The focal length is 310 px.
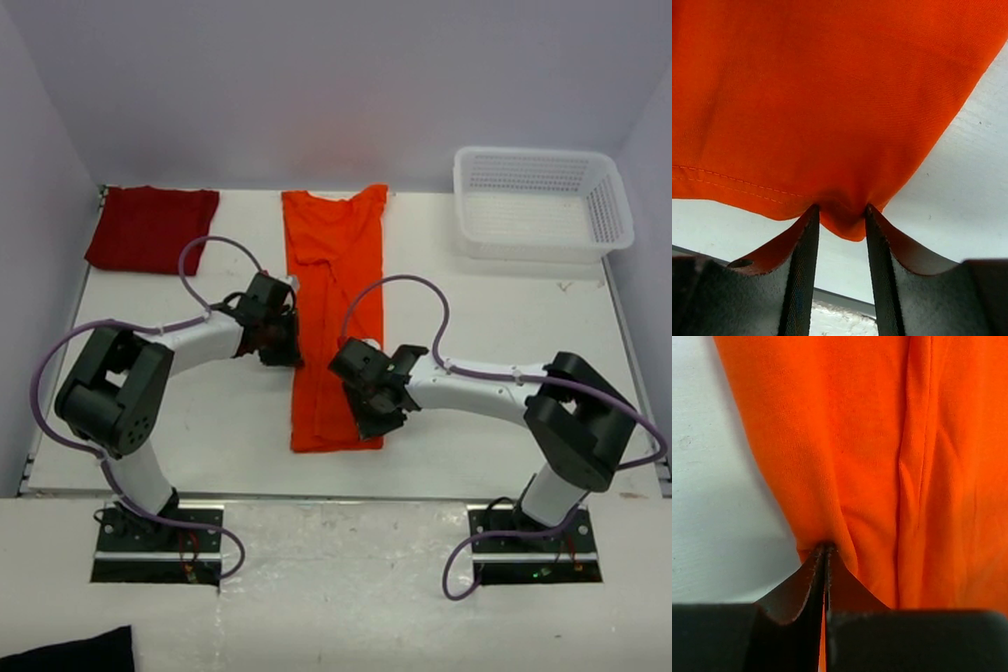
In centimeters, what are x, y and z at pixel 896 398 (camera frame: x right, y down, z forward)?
(2.5, -4.6, 13.7)

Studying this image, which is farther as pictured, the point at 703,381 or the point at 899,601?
the point at 899,601

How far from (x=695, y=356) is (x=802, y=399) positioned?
0.124 feet

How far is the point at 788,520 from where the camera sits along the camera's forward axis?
135 mm

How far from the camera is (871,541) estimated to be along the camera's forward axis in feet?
0.507

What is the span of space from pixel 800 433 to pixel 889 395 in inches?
1.76

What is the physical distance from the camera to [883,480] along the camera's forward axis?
147 millimetres

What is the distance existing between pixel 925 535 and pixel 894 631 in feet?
0.473

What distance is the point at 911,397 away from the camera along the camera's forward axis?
13.7 cm

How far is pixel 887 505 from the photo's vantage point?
0.151m

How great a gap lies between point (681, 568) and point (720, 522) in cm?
2.7

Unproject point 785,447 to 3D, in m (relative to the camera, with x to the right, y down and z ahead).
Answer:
(-0.021, -0.021, 0.119)

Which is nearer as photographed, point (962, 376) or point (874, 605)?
point (874, 605)

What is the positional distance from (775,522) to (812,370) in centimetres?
6.4

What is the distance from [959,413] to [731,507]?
0.371ft

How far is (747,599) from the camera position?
0.481 ft

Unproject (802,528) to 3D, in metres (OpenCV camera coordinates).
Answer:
(-0.017, 0.011, 0.135)

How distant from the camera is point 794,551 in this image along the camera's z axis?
0.146m

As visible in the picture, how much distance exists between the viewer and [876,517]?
0.150 m

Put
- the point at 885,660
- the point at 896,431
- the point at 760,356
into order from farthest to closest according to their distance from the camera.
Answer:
the point at 896,431 → the point at 760,356 → the point at 885,660

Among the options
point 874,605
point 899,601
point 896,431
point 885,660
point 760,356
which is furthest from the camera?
point 899,601

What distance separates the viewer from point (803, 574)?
106mm

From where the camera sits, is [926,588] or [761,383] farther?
[926,588]
